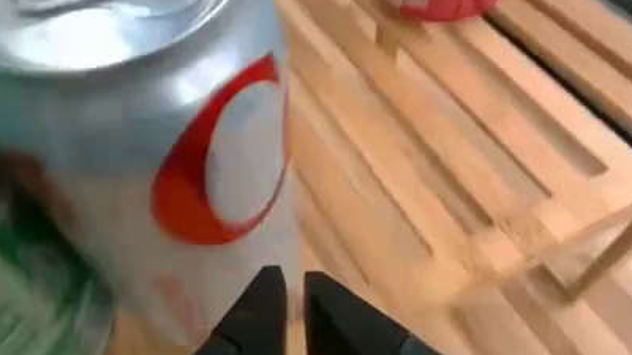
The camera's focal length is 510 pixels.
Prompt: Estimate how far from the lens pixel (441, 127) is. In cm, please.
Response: about 23 cm

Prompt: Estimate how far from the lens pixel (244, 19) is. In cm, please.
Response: about 10 cm

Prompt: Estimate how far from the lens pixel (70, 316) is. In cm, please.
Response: about 14 cm

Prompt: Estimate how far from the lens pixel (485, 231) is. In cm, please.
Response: about 20 cm

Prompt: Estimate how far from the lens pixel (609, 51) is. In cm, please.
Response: about 26 cm

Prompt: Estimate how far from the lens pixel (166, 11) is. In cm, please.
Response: about 9 cm

